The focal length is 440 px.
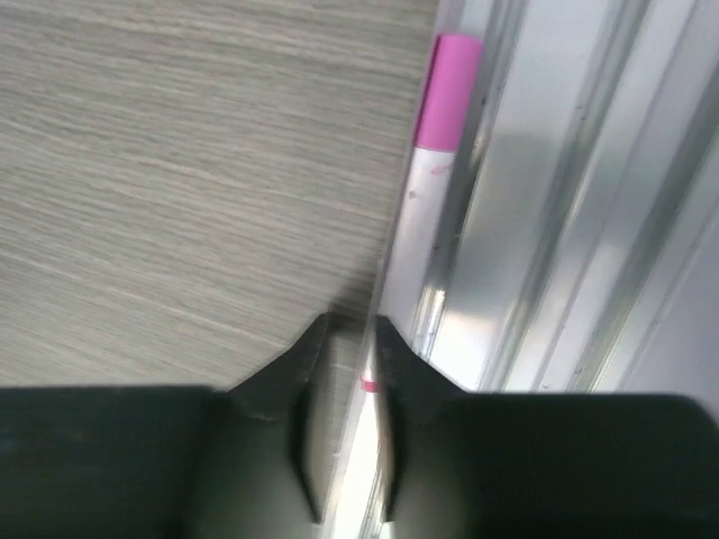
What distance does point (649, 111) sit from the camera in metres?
0.120

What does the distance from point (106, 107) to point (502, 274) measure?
0.146m

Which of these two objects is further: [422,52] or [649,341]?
[649,341]

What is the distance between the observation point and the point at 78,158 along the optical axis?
0.159 meters

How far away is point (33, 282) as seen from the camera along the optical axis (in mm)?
192

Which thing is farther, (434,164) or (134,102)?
(134,102)

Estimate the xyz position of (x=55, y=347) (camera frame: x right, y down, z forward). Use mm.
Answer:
(-144, 37, 205)

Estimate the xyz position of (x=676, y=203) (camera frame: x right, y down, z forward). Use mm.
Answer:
(103, -21, 142)

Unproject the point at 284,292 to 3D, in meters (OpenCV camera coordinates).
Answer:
(-0.027, 0.008, 0.155)

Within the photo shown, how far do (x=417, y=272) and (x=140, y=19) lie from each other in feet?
0.376

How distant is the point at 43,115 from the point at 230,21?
3.32 inches

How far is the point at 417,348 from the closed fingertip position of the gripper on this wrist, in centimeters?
2.9

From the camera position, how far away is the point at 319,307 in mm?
154

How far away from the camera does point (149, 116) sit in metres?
0.144

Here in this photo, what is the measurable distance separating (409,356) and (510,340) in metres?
0.071

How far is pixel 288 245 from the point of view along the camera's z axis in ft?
0.485

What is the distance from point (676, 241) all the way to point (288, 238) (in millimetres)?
131

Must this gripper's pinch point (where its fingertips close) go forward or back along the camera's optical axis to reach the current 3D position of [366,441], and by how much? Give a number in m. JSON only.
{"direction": "forward", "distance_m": 0.030}

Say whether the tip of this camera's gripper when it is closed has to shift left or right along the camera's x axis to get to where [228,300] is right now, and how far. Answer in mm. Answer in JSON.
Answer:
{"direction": "left", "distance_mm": 47}

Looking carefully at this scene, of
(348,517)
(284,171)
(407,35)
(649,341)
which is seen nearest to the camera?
(407,35)

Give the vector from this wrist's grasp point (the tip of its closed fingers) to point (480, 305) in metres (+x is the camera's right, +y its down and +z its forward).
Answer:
(0.044, -0.005, 0.004)

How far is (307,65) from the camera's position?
0.124 metres

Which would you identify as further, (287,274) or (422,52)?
(287,274)

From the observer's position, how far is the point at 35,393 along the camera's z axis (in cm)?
3.4

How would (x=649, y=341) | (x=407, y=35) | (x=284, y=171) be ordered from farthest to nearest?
1. (x=649, y=341)
2. (x=284, y=171)
3. (x=407, y=35)

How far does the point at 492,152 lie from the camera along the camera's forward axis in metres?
0.132

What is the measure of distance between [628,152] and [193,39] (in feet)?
0.432
